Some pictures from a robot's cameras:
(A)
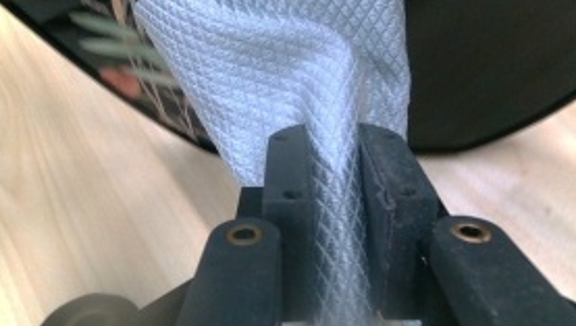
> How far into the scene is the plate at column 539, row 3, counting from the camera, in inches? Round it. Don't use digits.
Four inches
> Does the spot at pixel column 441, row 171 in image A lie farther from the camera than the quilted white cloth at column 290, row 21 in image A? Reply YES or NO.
YES
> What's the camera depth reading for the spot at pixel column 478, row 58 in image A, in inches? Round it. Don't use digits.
Five inches
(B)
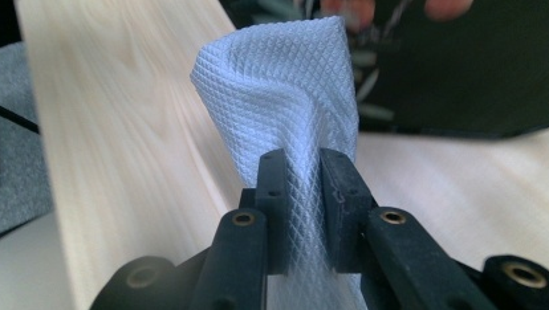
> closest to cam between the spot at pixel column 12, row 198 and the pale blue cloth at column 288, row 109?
The pale blue cloth at column 288, row 109
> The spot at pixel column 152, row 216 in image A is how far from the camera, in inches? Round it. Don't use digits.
Seven inches
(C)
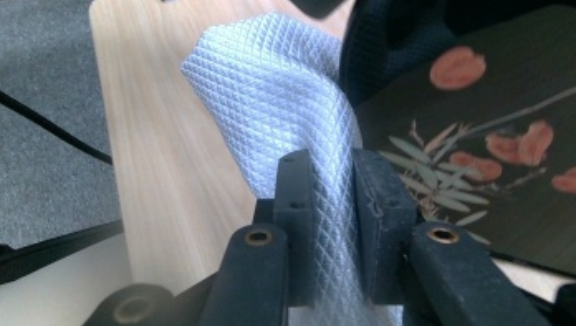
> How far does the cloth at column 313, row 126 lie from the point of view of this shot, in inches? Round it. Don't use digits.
Four inches
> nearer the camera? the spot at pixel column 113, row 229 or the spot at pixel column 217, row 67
The spot at pixel column 217, row 67
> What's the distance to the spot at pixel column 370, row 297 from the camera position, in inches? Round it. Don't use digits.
Three inches
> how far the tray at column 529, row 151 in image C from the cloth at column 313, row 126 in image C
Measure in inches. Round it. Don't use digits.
Three inches
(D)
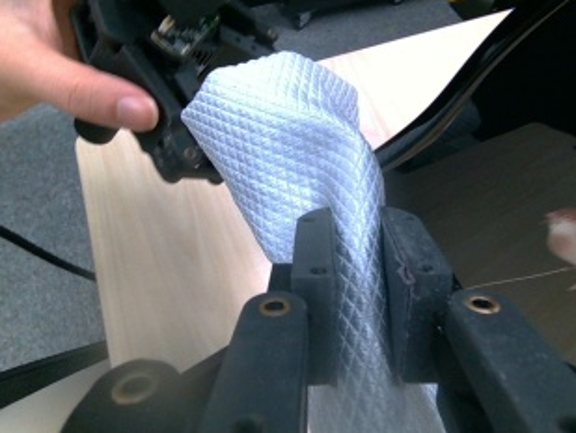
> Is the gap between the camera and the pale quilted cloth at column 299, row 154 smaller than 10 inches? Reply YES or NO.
YES
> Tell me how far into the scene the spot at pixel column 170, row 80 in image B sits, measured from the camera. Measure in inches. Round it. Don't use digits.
Eight inches
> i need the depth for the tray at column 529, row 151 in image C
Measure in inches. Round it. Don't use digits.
Five inches
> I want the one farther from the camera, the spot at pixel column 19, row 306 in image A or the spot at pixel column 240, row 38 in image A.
The spot at pixel column 19, row 306 in image A
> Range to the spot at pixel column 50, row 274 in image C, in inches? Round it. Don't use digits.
Eleven inches
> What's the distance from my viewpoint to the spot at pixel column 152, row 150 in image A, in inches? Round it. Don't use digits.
Eight inches
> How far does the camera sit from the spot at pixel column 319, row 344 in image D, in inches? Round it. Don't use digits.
Three inches
